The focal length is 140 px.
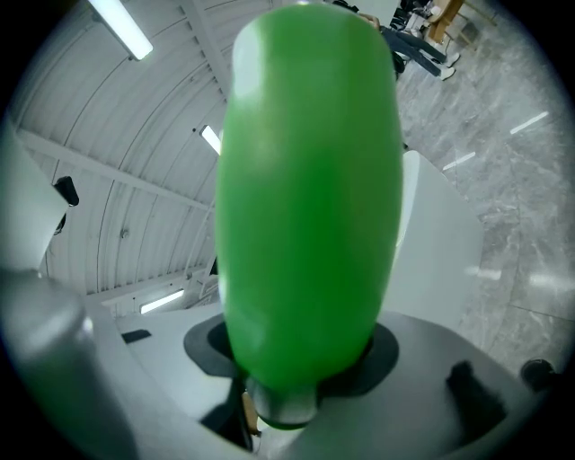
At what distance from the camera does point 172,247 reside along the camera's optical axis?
88.67 inches

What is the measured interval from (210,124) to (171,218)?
6.046 ft

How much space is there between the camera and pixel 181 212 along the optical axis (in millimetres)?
2189

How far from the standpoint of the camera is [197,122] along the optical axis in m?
1.568

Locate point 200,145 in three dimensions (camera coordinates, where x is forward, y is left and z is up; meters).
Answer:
(1.911, 1.579, 1.481)

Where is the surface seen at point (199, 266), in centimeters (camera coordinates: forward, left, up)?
(348.6, 265.9, -108.4)

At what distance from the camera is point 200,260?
351.6 cm

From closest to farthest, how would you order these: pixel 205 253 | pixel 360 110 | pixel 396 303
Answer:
pixel 360 110 → pixel 396 303 → pixel 205 253

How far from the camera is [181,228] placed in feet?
7.775

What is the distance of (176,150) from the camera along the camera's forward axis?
151.8 centimetres

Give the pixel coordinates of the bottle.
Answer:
[309,199]

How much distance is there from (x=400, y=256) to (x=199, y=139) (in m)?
2.890

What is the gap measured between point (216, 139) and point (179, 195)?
1090mm

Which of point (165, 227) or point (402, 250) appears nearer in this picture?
point (402, 250)

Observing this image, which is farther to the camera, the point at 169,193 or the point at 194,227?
the point at 194,227

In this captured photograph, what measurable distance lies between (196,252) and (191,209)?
1.354 meters

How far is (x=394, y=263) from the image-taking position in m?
0.303

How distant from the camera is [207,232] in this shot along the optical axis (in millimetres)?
3331
